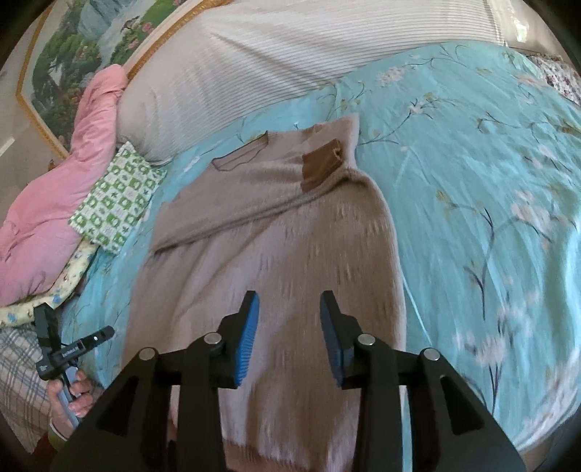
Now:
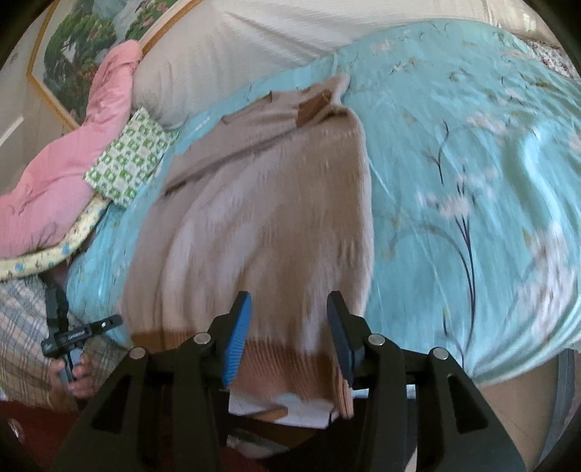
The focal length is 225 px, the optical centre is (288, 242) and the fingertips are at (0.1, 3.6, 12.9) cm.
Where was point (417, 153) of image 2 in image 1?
[459, 267]
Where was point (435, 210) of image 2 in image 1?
[471, 355]
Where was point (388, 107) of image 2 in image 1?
[416, 176]
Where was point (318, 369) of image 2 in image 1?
out of view
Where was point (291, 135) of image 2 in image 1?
[297, 203]
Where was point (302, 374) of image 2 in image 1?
out of view
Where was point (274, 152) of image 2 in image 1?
[277, 227]
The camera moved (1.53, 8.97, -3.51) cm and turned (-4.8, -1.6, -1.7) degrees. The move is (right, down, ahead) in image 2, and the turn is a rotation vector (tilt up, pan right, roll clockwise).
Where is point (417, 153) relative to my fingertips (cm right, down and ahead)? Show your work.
Same point in image 1: (459, 267)
Lens distortion: too large to triangulate
Depth by eye ≈ 16.1 cm
Right of the camera ≈ 11.3 cm
Down from the camera ≈ -7.8 cm
Offset = (right, down, depth) - fingertips = (11.3, -7.8, 16.1) - (0.1, 3.6, 12.9) = (11.2, -11.4, 3.2) cm
Is that point where the fingertips would close? no
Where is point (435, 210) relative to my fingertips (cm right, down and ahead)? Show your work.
Same point in image 1: (471, 355)
Lens distortion: too large to triangulate
Depth by eye ≈ 12.9 cm
Right of the camera ≈ 10.1 cm
Down from the camera ≈ -2.2 cm
Offset = (right, down, depth) - fingertips = (10.1, -2.2, 12.9) - (0.1, 3.6, 12.9) = (10.0, -5.8, 0.0) cm
Is that point where the fingertips would close? no
